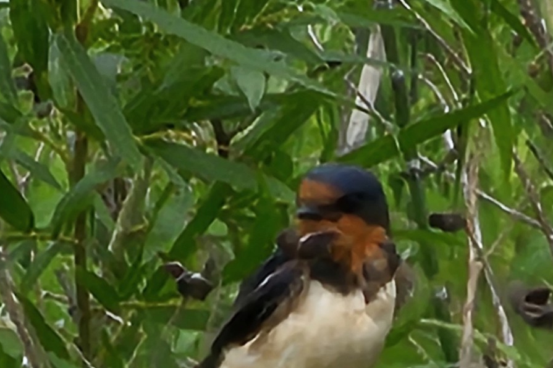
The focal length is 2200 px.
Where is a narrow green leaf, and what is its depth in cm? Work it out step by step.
Pixel: (419, 133)
Opposite edges: (341, 160), (513, 91)
Size in the image = √((513 − 341)² + (160 − 91)²) = 185 px
Physical size ≈ 5.6 cm
Distance from the camera = focal length × physical size / size in the image = 2200 × 5.6 / 185 = 66.6 cm
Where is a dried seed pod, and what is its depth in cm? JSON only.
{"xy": [535, 305], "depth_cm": 61.5}
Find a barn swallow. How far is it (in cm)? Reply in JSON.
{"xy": [283, 333], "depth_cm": 71.1}
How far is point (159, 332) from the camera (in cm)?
68.6
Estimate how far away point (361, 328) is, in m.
0.691
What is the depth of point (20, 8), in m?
0.639
